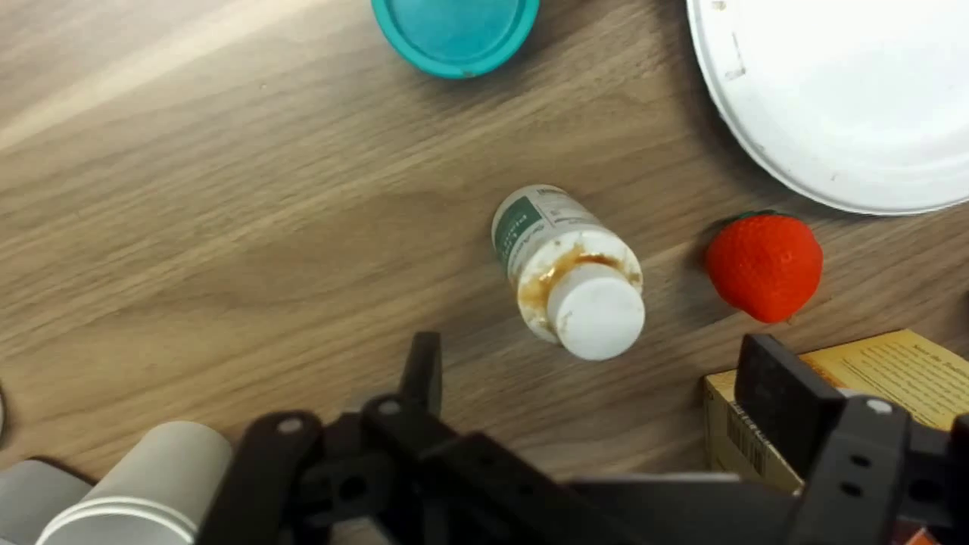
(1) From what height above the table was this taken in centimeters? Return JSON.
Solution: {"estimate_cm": 23.7}
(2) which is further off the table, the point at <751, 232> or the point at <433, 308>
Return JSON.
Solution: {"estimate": "point at <751, 232>"}
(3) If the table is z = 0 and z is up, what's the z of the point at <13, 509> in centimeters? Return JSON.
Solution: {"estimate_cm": 3.3}
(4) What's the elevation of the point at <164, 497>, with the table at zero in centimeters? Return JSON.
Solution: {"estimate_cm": 5.5}
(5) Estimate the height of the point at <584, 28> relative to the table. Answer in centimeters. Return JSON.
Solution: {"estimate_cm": 0.0}
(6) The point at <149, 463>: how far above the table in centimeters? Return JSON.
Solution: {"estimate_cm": 3.4}
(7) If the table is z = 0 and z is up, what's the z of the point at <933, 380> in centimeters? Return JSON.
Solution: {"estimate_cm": 4.2}
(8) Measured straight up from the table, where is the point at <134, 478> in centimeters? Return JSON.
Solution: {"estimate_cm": 4.5}
